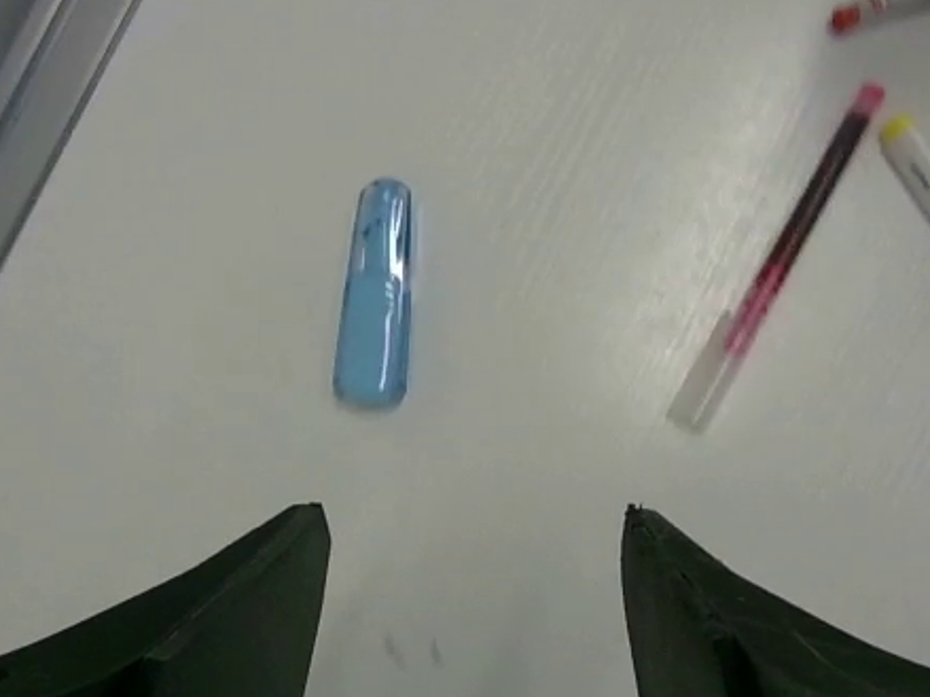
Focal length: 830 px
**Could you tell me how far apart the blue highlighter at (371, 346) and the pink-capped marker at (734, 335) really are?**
Approximately 13.4 centimetres.

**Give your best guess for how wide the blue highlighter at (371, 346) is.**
Approximately 2.5 centimetres.

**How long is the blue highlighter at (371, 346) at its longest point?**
Approximately 8.7 centimetres.

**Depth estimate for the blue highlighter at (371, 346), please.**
Approximately 30.9 centimetres.

